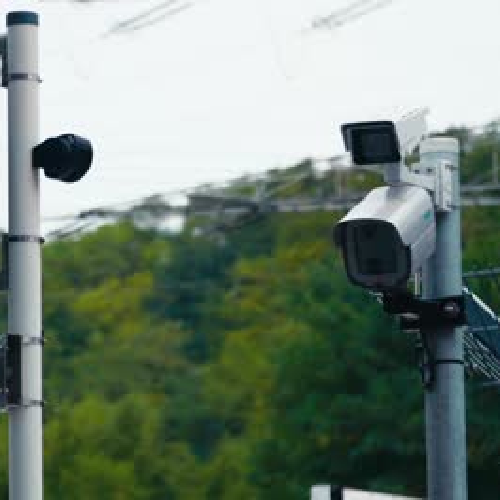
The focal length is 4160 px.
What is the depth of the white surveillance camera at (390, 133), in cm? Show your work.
Opposite edges: (344, 148), (427, 131)
Actual size ~ 27.4 cm
Size in pixels = sqrt((427 - 344)**2 + (148 - 131)**2) = 85 px
Depth = focal length * actual size / size in pixels = 4160 * 27.4 / 85 = 1341.0 cm
